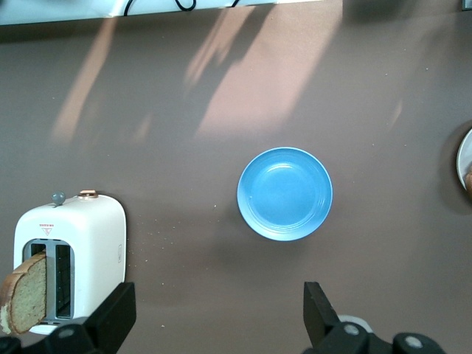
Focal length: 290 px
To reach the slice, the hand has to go left.
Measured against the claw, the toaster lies left.
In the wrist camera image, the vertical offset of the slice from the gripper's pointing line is 13 centimetres down.
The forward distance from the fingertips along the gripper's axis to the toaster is 30 centimetres.
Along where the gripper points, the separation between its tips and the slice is 26 centimetres.
